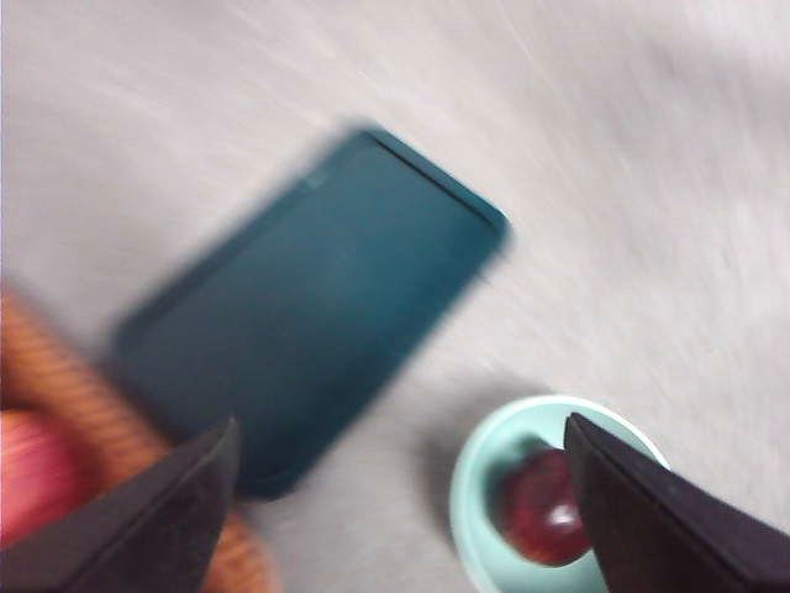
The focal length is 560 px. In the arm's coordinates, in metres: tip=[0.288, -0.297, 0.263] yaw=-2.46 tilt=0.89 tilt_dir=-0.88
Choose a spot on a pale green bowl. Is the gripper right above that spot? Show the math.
Pale green bowl: pixel (527, 423)
Spot straight below the gripper: (413, 553)
Error right in the image ~ 0.073 m
Error up in the image ~ 0.074 m
Image right, in the arm's axes = (cos(yaw), sin(yaw)) = (cos(-2.46), sin(-2.46)) = (-0.777, -0.630)
Image up, in the arm's axes = (-sin(yaw), cos(yaw)) = (0.630, -0.777)
Move = error right * image right + error up * image up = 0.073 * (-0.777, -0.630) + 0.074 * (0.630, -0.777) = (-0.010, -0.103) m
Target = tip + move = (0.288, -0.297) + (-0.010, -0.103) = (0.278, -0.400) m
Distance to move = sqrt((-0.010)**2 + (-0.103)**2) = 0.103 m
Lined up (within 0.02 m)? 0.103 >= 0.02, so no
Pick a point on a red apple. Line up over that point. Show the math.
Red apple: pixel (538, 512)
Spot straight below the gripper: (413, 553)
Error right in the image ~ 0.065 m
Error up in the image ~ 0.013 m
Image right, in the arm's axes = (cos(yaw), sin(yaw)) = (cos(-2.46), sin(-2.46)) = (-0.777, -0.630)
Image up, in the arm's axes = (-sin(yaw), cos(yaw)) = (0.630, -0.777)
Move = error right * image right + error up * image up = 0.065 * (-0.777, -0.630) + 0.013 * (0.630, -0.777) = (-0.042, -0.051) m
Target = tip + move = (0.288, -0.297) + (-0.042, -0.051) = (0.246, -0.348) m
Distance to move = sqrt((-0.042)**2 + (-0.051)**2) = 0.066 m
Lined up to begin with (within 0.02 m)? 0.066 >= 0.02, so no
